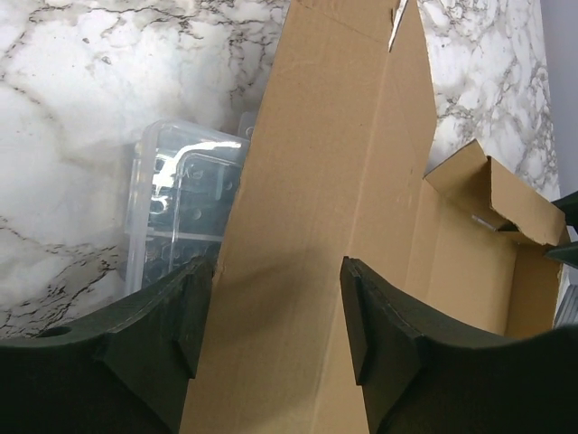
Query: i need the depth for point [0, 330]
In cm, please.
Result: 14.4 centimetres.
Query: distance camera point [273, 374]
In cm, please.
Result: 15.4 centimetres.
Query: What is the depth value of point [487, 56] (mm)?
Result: 476 millimetres.
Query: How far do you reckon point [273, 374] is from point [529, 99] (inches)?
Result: 26.3 inches.
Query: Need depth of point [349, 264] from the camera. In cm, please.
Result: 13.8 centimetres.
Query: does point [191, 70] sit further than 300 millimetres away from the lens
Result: No.
